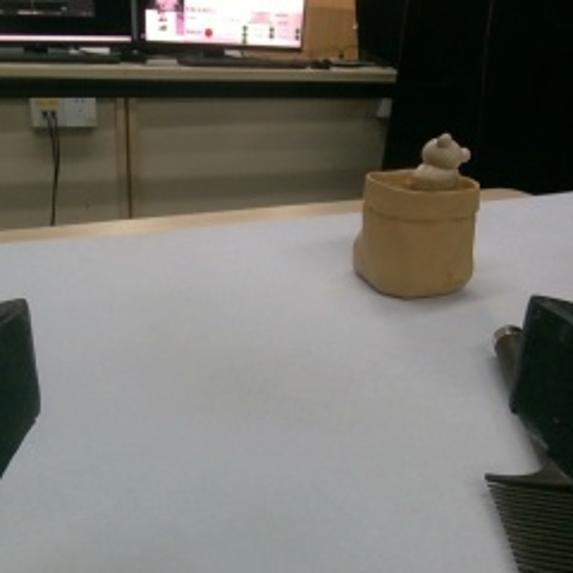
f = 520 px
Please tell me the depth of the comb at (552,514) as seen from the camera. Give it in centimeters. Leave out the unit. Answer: 19.8
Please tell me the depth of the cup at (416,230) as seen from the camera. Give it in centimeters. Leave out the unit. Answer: 34.0
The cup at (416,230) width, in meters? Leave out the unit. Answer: 0.076
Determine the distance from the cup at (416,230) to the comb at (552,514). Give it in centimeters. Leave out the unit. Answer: 18.9
